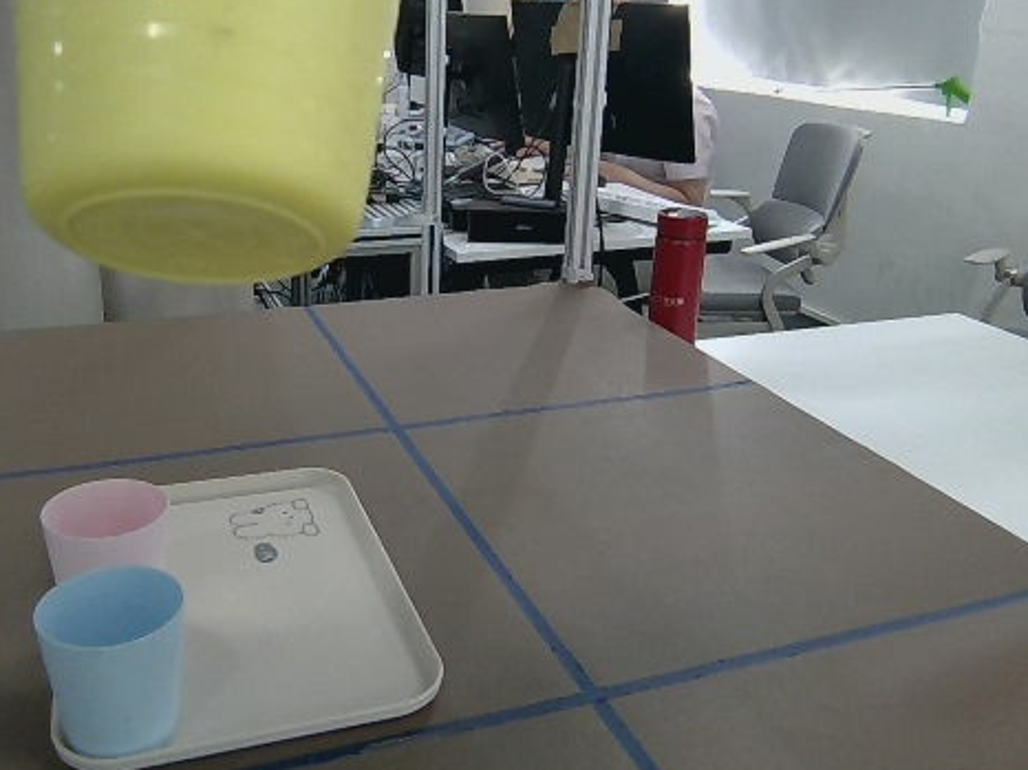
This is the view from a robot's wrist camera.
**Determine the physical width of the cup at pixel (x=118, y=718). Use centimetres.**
6.8

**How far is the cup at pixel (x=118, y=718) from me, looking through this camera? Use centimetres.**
53.0

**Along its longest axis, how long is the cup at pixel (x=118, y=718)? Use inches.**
3.8

